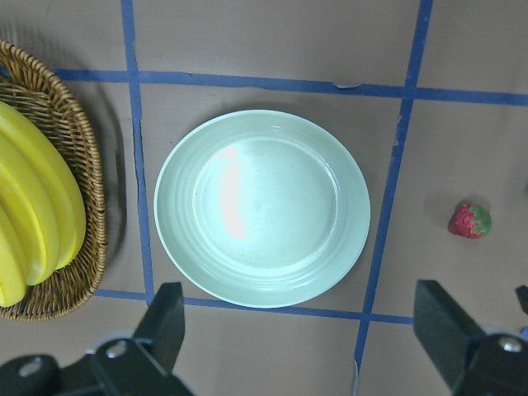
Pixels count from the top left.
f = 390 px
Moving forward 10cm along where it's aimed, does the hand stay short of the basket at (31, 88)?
yes
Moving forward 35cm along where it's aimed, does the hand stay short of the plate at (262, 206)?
no
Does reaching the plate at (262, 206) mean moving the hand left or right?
left
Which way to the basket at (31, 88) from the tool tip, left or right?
left
